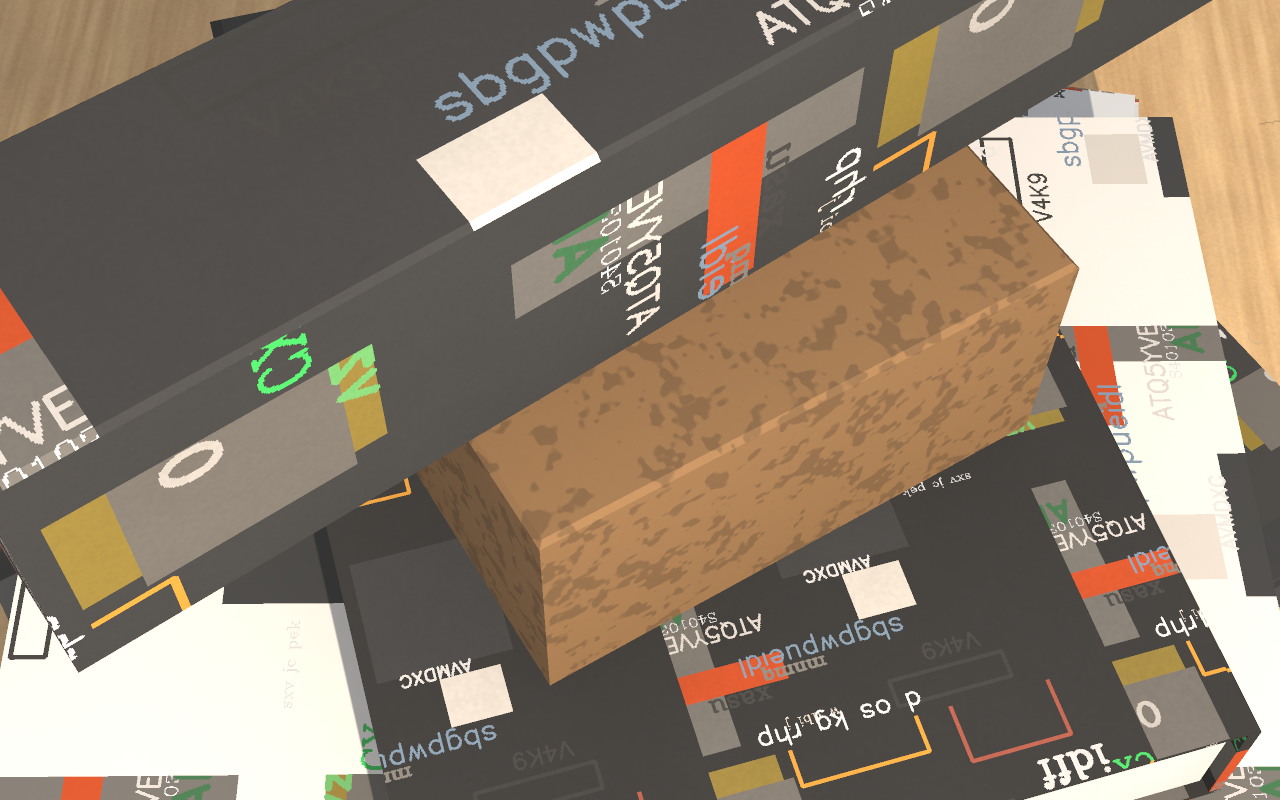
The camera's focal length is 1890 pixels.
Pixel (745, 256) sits 9.7 inches from the camera.
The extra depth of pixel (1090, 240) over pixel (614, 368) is 3.7 inches.
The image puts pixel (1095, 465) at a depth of 11.2 inches.
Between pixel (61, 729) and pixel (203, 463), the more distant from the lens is pixel (61, 729).
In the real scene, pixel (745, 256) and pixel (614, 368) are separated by 0.9 inches, point to point.
